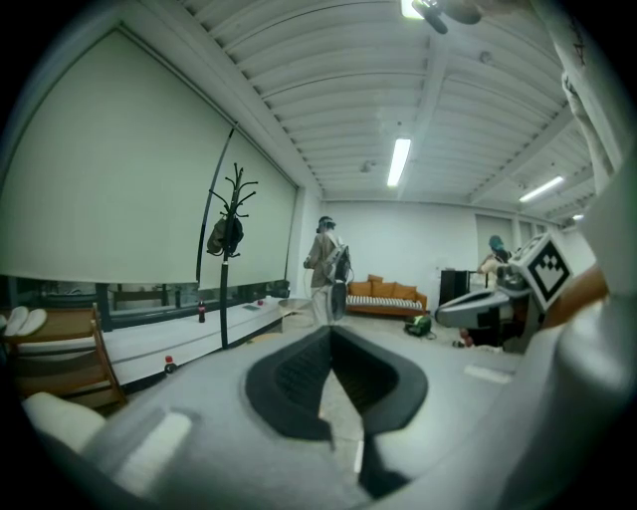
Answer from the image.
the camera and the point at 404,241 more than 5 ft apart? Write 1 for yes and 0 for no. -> 1
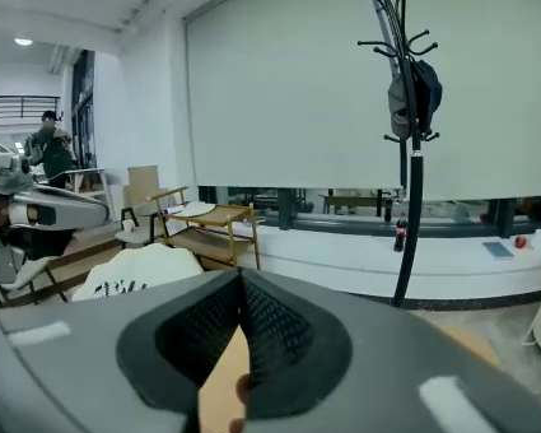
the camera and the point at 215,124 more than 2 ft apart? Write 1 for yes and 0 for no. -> 1
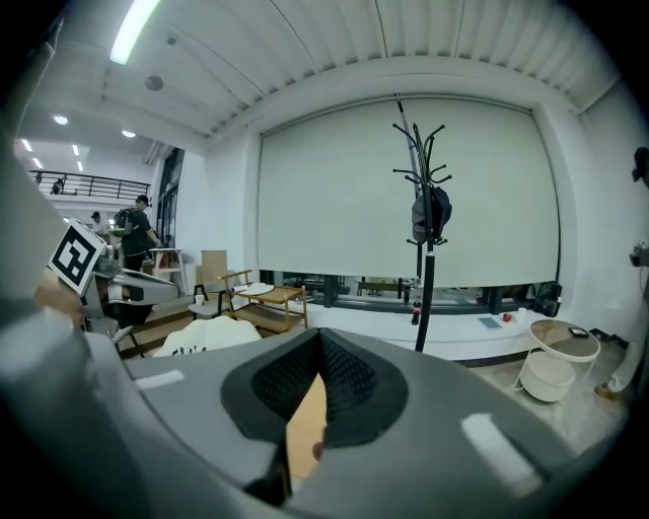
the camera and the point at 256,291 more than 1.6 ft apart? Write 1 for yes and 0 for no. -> 1
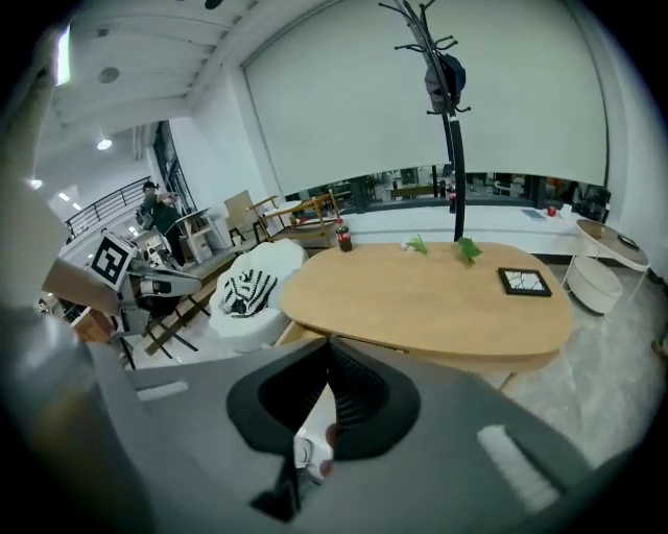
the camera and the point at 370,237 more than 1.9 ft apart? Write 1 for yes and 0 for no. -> 1
